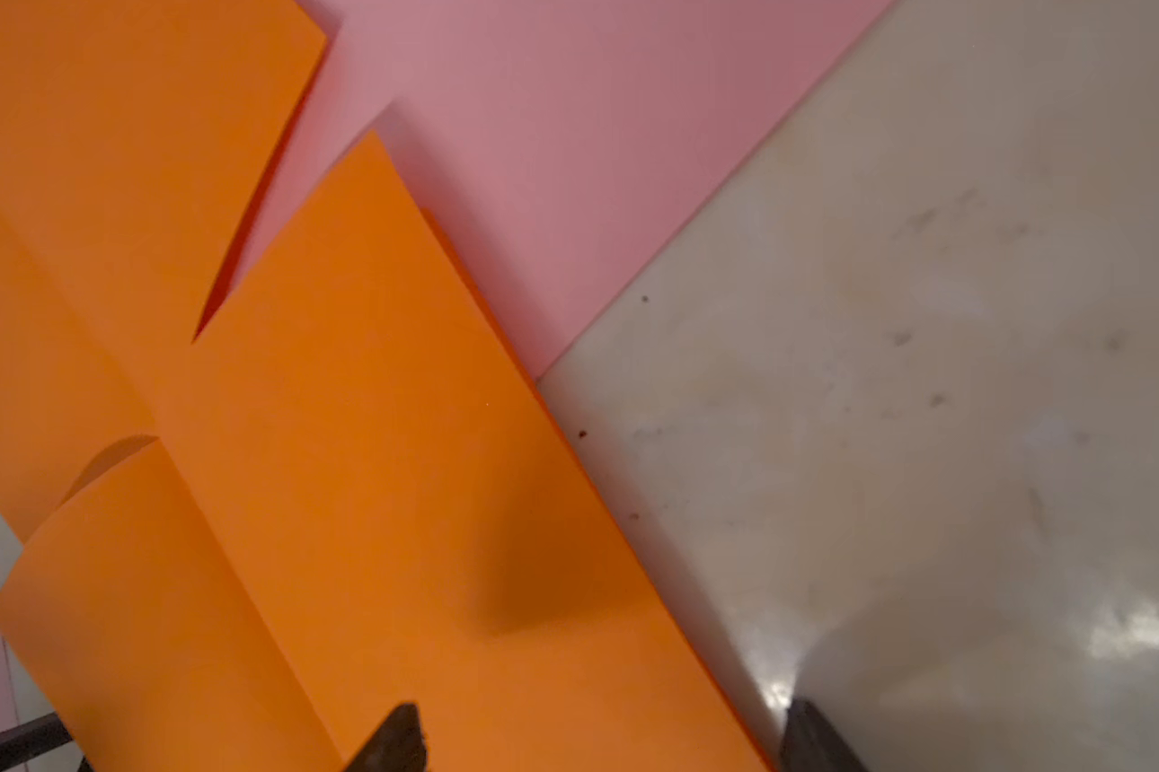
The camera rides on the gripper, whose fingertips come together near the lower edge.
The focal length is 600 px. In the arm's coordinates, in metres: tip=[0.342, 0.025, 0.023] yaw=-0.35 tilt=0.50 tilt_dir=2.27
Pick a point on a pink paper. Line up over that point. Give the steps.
Pink paper: pixel (582, 43)
Going straight down, the gripper lands at: (633, 703)
Offset right in the picture ≈ -0.009 m
Offset up in the picture ≈ 0.098 m
Picture right, in the arm's axes = (cos(yaw), sin(yaw)) = (cos(-0.35), sin(-0.35)) = (0.939, -0.343)
Picture up, in the arm's axes = (-sin(yaw), cos(yaw)) = (0.343, 0.939)
Move = offset right × picture right + offset up × picture up = -0.009 × (0.939, -0.343) + 0.098 × (0.343, 0.939) = (0.025, 0.095) m
Target = tip + move = (0.342, 0.025) + (0.025, 0.095) = (0.367, 0.120) m
Distance to move = √(0.025² + 0.095²) = 0.098 m
Lined up before moving (within 0.02 m)? 0.098 ≥ 0.02, so no
